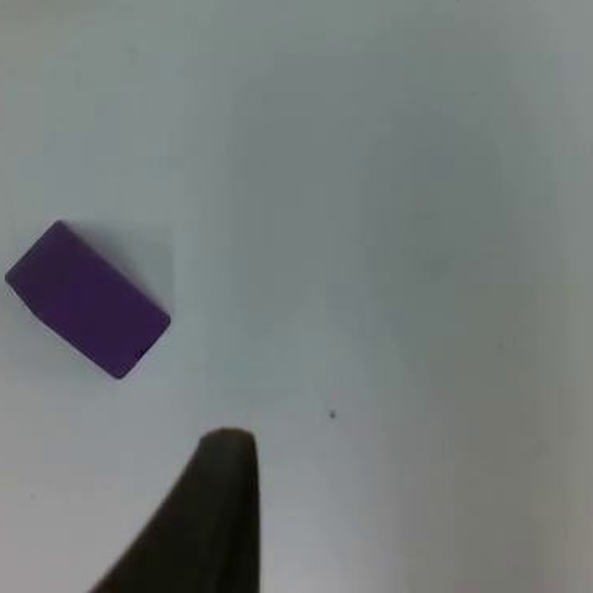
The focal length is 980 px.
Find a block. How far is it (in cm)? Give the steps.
Pixel: (77, 294)
Edge pixels: (28, 250), (145, 353)
Size in pixels = √((145 − 28)² + (353 − 250)²) = 156 px
Physical size ≈ 6.0 cm
Distance from the camera = focal length × physical size ÷ size in pixels = 980 × 6.0 ÷ 156 = 37.7 cm
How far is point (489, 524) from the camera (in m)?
0.34
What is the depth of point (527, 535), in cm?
33.7
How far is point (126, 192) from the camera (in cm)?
37.5
